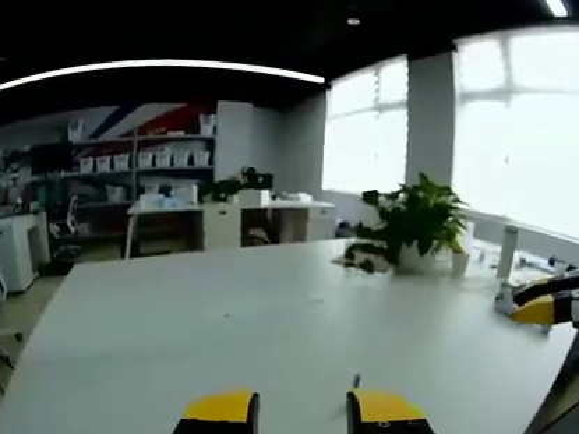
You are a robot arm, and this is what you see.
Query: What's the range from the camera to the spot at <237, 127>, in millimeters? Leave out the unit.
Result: 5864
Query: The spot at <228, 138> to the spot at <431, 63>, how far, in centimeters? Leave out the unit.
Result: 415.8
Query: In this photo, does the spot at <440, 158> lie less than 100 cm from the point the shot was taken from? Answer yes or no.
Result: no
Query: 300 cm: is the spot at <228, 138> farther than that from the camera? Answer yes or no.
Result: yes
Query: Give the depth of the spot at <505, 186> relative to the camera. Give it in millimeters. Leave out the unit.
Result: 2068
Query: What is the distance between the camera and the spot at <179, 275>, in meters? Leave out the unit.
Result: 0.911
